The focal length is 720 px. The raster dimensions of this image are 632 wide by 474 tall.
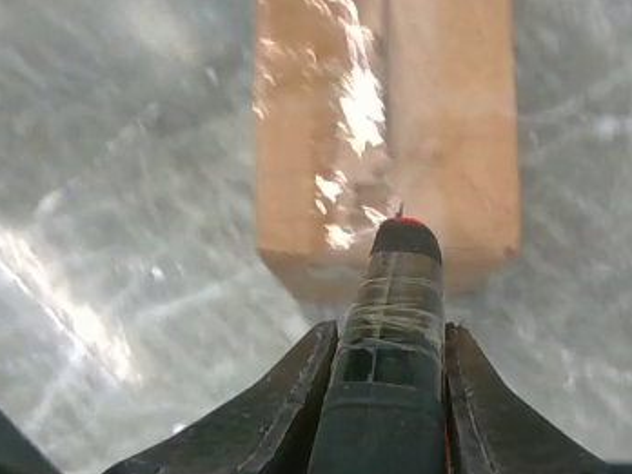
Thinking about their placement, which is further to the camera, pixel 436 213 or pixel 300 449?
pixel 436 213

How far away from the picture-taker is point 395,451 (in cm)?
9.4

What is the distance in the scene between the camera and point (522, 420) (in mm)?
91

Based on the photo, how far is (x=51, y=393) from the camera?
1.621ft

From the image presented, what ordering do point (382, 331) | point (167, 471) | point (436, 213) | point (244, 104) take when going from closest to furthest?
point (167, 471)
point (382, 331)
point (436, 213)
point (244, 104)

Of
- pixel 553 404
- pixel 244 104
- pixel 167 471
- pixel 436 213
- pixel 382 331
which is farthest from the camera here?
pixel 244 104

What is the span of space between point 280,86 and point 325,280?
0.278 ft

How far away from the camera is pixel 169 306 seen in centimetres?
49.6

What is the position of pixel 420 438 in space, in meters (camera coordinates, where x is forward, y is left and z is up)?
(0.096, -0.014, -0.028)

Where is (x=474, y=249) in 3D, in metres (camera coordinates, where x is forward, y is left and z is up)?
(0.271, -0.062, -0.005)

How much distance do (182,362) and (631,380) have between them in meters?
0.307

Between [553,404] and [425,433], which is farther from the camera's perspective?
[553,404]

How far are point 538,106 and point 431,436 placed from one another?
17.48 inches

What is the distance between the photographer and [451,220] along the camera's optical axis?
0.270m

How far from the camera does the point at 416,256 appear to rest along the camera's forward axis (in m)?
0.156

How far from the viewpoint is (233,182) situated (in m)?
0.505

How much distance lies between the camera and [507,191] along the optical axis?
272 mm

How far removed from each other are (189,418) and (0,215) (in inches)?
7.37

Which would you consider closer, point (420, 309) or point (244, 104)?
point (420, 309)

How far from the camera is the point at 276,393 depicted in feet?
0.350

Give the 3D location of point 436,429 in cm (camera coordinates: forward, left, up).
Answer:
(9.9, -1.7, -2.7)

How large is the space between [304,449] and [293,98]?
0.197m

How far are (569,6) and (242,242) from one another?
29.2 cm
